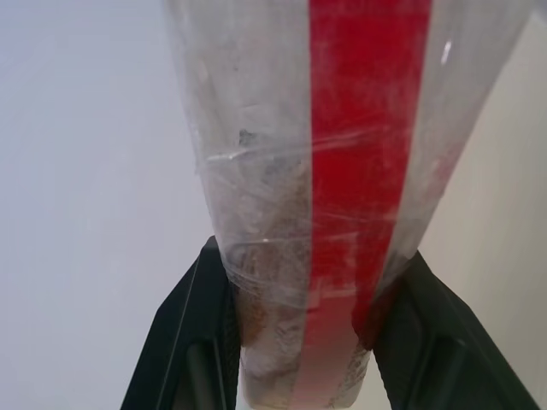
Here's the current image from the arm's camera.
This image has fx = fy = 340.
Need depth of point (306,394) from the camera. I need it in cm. 8.7 cm.
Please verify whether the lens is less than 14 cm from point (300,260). Yes.
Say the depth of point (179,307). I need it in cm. 6.2 cm.
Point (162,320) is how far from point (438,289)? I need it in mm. 52 mm.
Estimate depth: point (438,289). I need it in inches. 2.5 in.
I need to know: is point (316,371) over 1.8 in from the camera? Yes.
